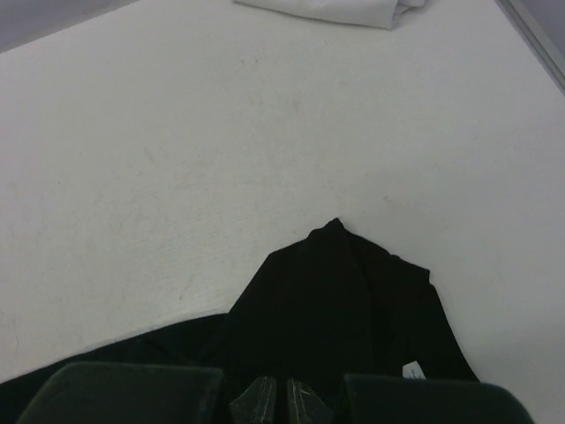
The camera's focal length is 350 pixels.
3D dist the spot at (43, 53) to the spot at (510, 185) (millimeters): 499
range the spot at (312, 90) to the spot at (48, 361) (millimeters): 344
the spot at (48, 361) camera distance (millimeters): 305
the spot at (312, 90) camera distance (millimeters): 332
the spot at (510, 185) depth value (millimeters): 280
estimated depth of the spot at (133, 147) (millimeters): 345
